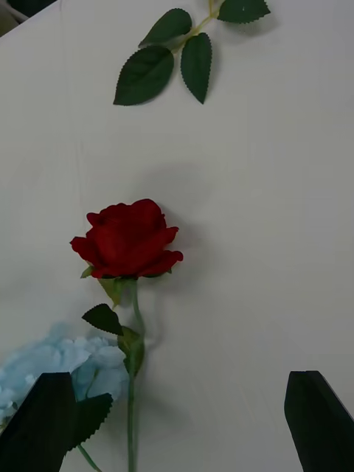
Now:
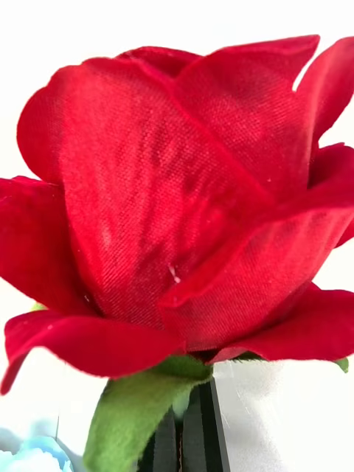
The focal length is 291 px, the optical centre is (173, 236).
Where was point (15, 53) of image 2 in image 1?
[46, 188]
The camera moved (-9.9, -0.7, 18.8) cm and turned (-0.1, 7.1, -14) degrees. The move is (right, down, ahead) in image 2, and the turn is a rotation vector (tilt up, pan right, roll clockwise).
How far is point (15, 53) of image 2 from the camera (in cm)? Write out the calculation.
In image 1: (46, 188)
Lens distortion: too large to triangulate
Depth by eye ≈ 14.7 cm
